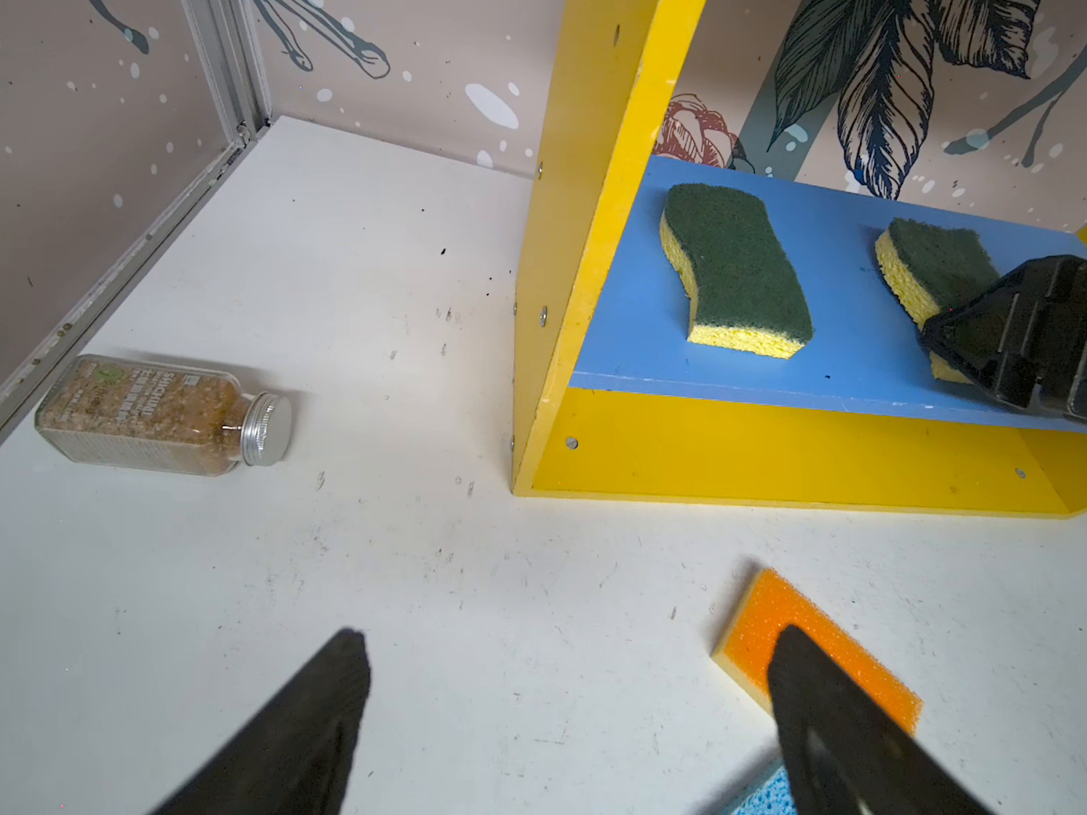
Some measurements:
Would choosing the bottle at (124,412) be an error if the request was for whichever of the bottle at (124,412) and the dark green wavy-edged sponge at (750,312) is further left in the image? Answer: no
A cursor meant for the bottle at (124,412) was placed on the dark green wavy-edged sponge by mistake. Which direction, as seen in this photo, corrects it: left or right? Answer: left
